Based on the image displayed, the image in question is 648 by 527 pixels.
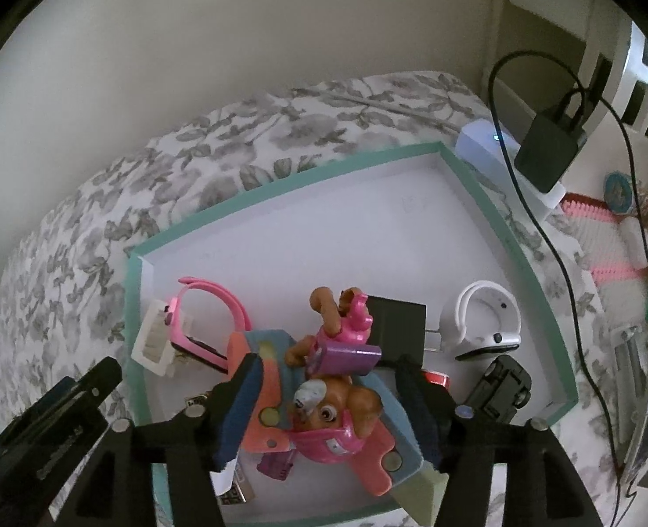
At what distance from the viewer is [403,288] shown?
0.182 metres

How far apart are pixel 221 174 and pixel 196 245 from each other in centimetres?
8.9

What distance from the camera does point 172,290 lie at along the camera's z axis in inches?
8.27

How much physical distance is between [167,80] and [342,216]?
1.266ft

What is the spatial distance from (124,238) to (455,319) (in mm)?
340

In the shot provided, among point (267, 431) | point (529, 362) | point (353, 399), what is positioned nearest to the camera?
point (353, 399)

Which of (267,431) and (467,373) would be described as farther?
(467,373)

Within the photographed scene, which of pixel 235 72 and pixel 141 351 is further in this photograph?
pixel 235 72

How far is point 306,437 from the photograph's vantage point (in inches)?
3.61

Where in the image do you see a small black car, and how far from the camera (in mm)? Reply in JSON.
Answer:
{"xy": [502, 387], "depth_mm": 119}

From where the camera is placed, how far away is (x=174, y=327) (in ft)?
0.450

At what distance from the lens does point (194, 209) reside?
243 mm

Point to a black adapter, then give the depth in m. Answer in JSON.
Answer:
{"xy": [399, 329], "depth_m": 0.144}

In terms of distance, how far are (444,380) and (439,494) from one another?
0.067 m

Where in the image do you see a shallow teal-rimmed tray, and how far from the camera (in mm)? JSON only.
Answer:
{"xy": [278, 184], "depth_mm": 209}

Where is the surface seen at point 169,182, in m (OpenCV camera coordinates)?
(-0.188, -0.103, 0.283)

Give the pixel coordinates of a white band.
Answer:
(484, 321)

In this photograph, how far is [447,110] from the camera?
275 millimetres

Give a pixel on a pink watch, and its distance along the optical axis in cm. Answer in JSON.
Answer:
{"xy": [208, 316], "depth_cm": 19.4}

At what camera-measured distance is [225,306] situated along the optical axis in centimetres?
19.5

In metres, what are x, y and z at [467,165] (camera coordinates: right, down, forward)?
(0.142, -0.101, 0.230)

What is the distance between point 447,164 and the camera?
210mm
